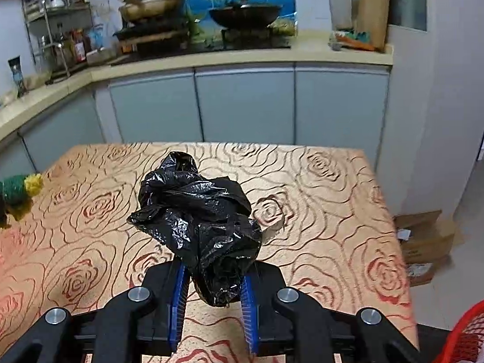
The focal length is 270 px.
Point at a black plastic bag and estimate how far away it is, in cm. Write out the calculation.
Location: (197, 215)
Endpoints: (174, 254), (242, 190)
Size in the image = sqrt((242 - 174)**2 + (254 - 190)**2) = 93 px
Real size ~ 3.8 cm
Depth = focal length * real size / size in the image = 270 * 3.8 / 93 = 11.0 cm
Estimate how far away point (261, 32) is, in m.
1.08
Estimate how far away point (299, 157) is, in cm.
45.5
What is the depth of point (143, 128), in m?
1.10
